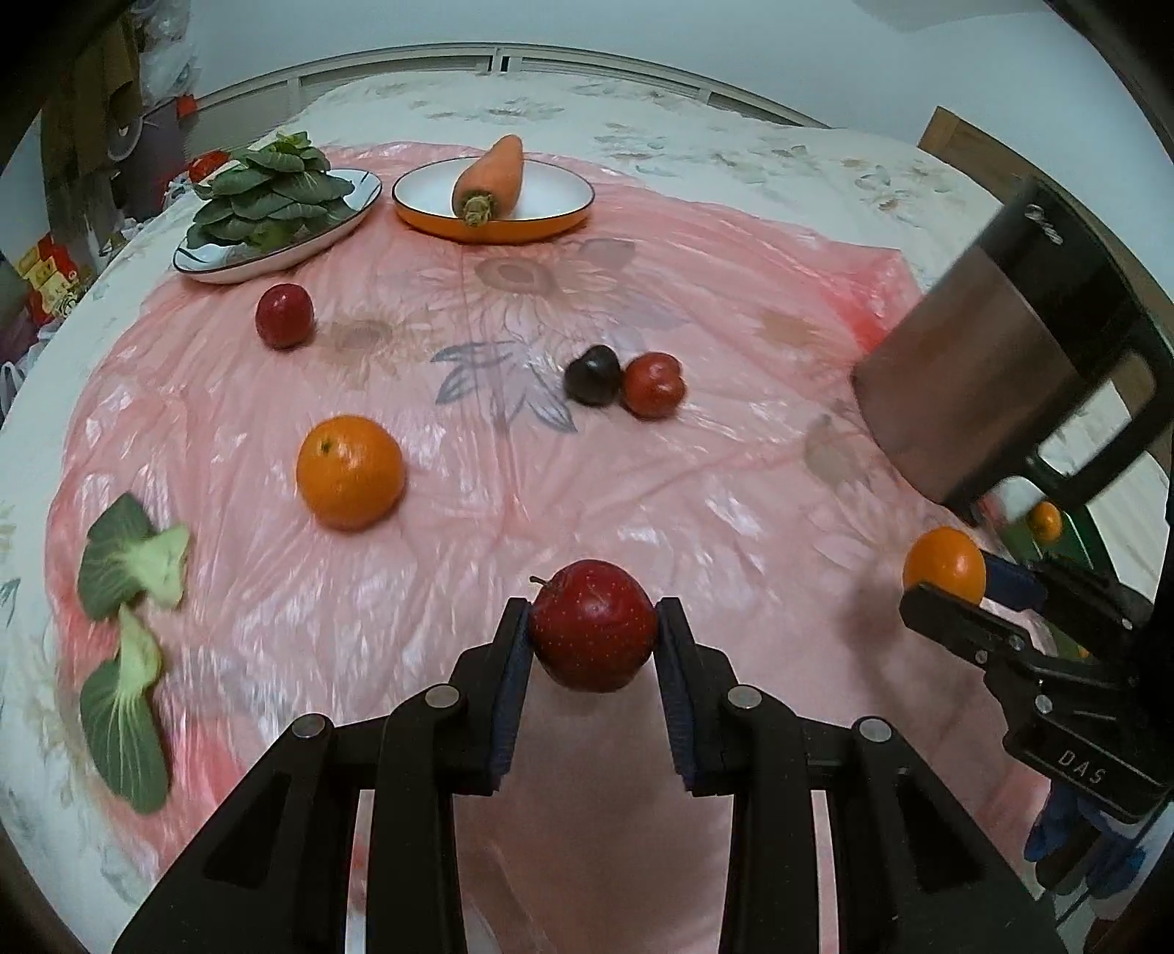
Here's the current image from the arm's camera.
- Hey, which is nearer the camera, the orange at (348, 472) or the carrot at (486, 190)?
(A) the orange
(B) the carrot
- A
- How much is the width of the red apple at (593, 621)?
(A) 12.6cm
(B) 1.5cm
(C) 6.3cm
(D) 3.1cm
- D
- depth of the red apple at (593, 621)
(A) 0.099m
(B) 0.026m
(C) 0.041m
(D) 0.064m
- A
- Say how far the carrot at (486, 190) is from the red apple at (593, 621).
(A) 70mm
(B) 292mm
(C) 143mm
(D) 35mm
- B
